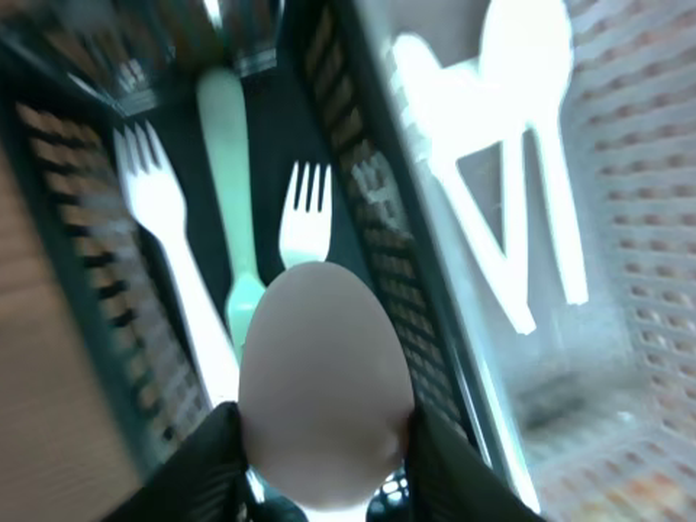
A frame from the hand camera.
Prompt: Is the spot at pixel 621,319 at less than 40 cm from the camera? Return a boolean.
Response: true

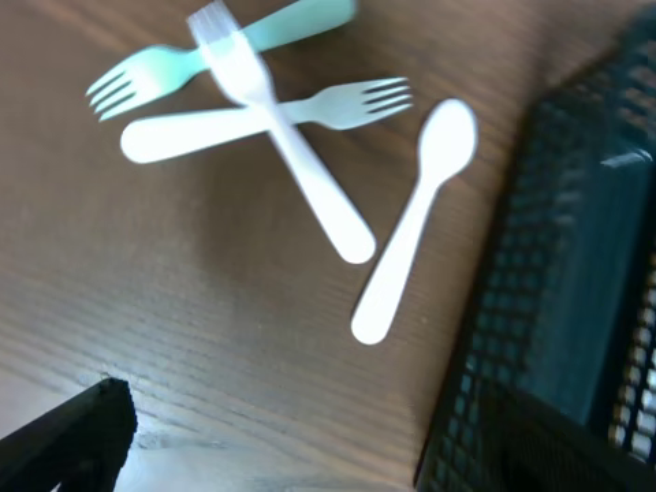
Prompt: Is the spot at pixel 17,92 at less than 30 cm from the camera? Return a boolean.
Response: true

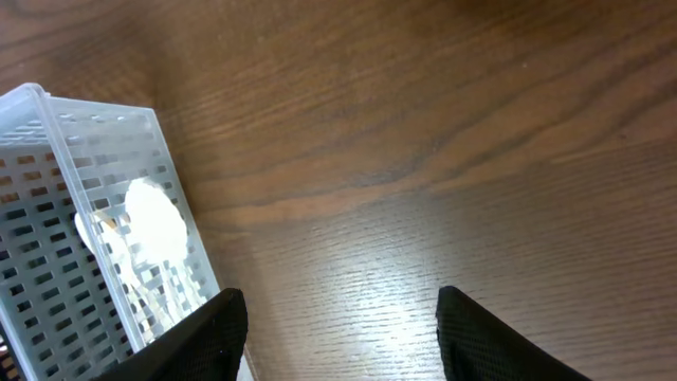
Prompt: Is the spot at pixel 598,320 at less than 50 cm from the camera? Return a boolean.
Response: true

